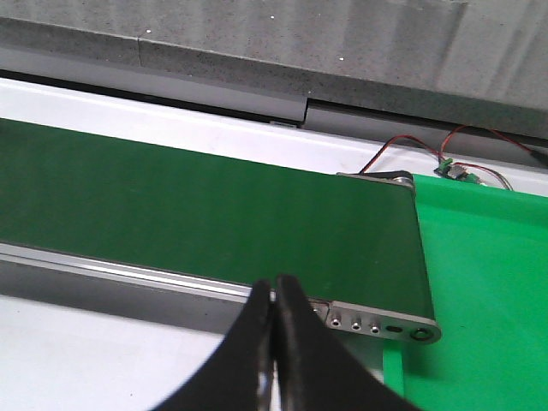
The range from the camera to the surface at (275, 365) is ten centimetres.
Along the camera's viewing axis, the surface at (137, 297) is thirty-five centimetres out.
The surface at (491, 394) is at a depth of thirty-three centimetres.
